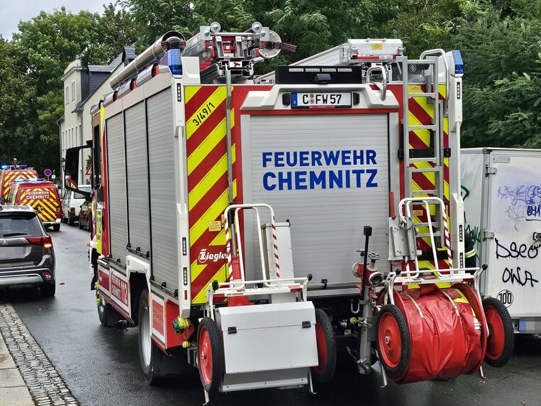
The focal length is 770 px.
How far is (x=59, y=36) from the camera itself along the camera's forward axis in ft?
219

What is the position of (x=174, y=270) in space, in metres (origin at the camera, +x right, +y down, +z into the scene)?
(-0.81, 0.57, 6.50)

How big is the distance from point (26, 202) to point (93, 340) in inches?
855

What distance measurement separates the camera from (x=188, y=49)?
7.35m

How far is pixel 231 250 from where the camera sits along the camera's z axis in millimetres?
6357

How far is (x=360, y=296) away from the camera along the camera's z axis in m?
6.59

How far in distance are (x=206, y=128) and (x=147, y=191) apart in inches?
52.9

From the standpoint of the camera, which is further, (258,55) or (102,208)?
(102,208)

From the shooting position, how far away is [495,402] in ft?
22.7

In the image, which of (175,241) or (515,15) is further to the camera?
(515,15)

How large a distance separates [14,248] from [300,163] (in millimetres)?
8268

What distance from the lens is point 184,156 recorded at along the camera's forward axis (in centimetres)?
631

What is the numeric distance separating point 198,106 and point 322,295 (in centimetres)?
193

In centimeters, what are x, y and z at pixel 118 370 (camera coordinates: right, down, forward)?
(-166, 184, 837)

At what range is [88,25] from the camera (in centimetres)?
6752

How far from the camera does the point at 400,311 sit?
5.82 m

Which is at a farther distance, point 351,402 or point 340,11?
point 340,11

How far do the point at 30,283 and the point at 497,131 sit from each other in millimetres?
8357

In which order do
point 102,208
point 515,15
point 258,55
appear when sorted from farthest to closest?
point 515,15 → point 102,208 → point 258,55

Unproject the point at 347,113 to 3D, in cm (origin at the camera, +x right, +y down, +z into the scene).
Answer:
(67, -79, 674)

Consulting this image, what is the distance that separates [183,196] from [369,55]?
7.25 ft

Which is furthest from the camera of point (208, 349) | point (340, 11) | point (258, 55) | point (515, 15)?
point (340, 11)

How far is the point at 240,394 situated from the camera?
7171 millimetres
